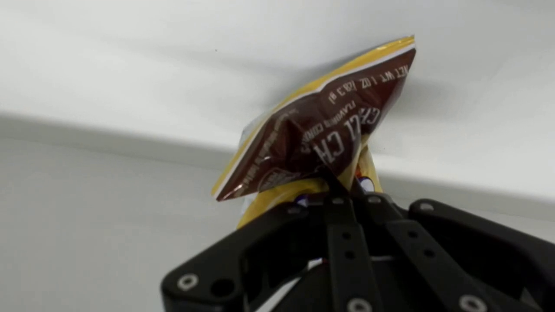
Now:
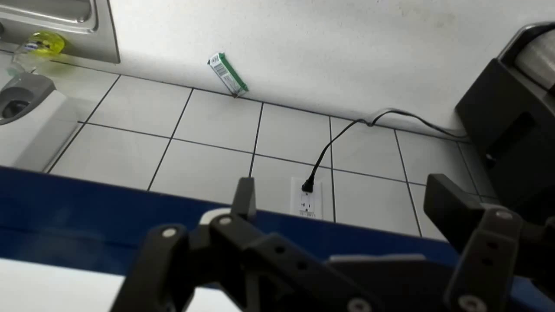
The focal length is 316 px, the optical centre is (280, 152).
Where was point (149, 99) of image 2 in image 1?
out of view
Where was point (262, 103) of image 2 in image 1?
out of view
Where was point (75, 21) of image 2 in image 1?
out of view
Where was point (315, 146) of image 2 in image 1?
out of view
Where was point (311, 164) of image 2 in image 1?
out of view
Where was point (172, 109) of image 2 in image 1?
out of view
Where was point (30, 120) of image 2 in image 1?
out of view
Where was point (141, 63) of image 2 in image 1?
out of view
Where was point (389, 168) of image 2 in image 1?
out of view
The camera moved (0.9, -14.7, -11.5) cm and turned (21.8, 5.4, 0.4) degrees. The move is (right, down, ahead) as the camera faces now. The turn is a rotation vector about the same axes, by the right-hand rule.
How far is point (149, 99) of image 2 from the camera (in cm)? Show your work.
In image 1: out of view, so can't triangulate
Depth ~ 84.2 cm
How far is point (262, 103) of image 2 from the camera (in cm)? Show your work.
In image 1: out of view, so can't triangulate
Depth ~ 92.6 cm
